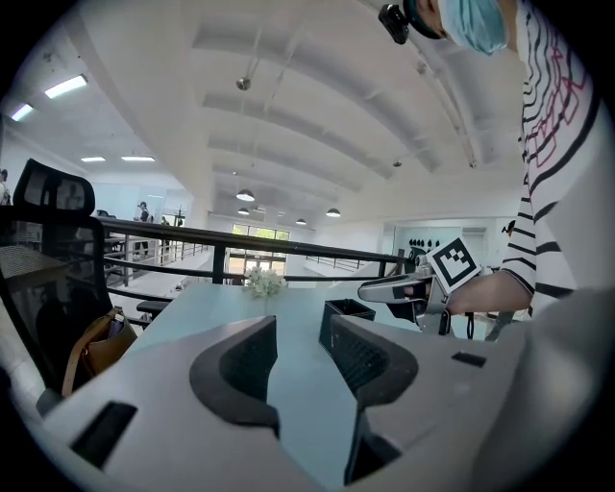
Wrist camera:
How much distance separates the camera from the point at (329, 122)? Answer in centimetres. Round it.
269 centimetres
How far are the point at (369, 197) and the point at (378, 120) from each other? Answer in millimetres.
3136 millimetres
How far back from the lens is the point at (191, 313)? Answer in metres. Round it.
0.34 metres
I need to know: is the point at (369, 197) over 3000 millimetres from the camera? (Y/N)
Y
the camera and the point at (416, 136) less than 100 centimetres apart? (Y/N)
N
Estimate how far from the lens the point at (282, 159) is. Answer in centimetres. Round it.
413 centimetres
